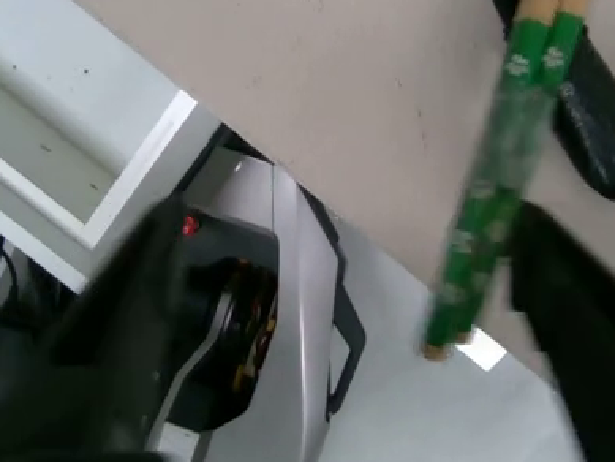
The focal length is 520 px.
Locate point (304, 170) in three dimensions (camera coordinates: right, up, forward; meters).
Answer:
(-0.001, 0.016, 0.134)

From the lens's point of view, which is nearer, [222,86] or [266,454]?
[222,86]

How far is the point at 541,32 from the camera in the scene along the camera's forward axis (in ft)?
0.36

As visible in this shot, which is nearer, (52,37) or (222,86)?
(222,86)

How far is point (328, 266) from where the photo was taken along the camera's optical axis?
72.6 cm

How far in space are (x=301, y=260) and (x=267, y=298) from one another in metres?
0.19

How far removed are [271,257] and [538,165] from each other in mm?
606

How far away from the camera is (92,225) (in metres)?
0.44

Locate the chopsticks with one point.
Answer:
[501,176]

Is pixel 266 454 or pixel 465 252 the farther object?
pixel 266 454

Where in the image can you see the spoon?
(598, 119)

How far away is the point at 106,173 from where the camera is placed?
562 mm

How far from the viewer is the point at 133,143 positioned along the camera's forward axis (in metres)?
0.56

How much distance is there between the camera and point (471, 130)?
12.9 centimetres

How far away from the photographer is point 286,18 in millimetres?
126

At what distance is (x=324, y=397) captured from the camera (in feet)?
2.53

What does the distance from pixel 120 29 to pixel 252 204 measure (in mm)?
574

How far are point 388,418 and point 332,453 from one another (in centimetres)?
15.8

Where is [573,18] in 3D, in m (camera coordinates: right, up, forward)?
(0.058, 0.047, 0.111)
